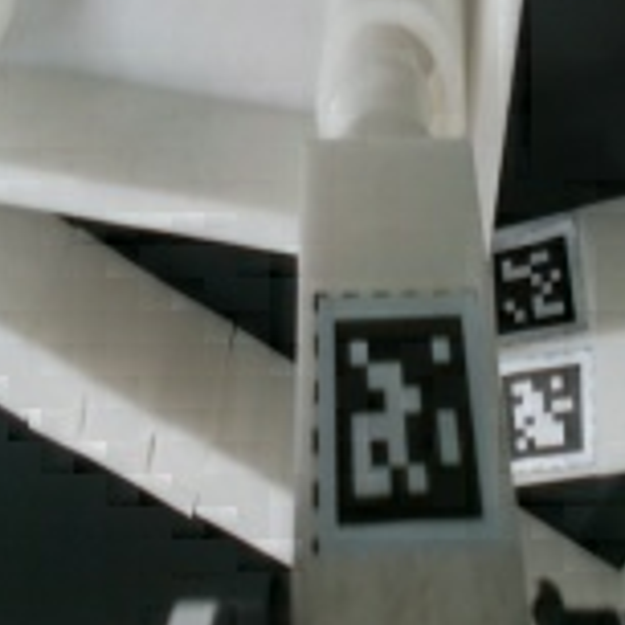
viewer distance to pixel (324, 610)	7.1 centimetres
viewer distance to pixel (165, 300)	20.9 centimetres
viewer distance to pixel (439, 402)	7.8 centimetres
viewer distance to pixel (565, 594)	21.9 centimetres
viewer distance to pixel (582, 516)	22.3 centimetres
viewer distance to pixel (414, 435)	7.7 centimetres
